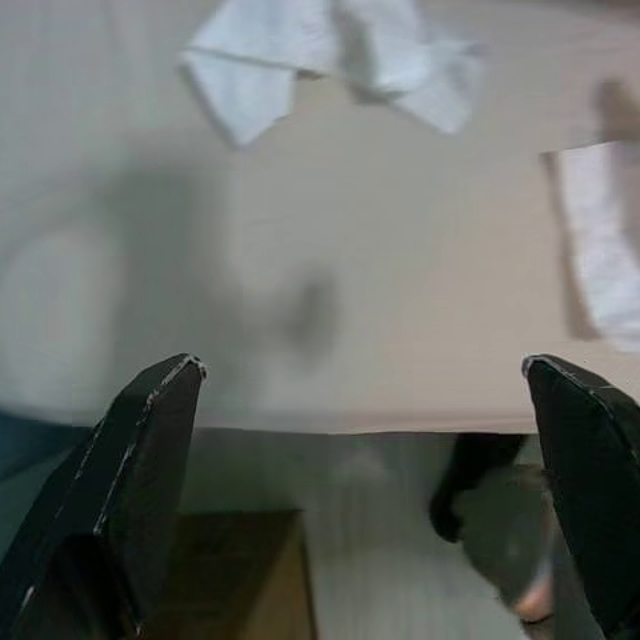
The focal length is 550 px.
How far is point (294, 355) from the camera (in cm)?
28.6
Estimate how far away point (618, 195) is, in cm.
24.1
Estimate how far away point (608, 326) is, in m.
0.245
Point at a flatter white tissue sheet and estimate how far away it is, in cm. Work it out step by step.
Location: (243, 59)
Opposite edges: (188, 73), (479, 73)
Span in pixels = 479 - 188 = 291 px
Actual span ≈ 15.7 cm
Distance = focal length * actual span / span in pixels = 550 * 15.7 / 291 = 29.7 cm
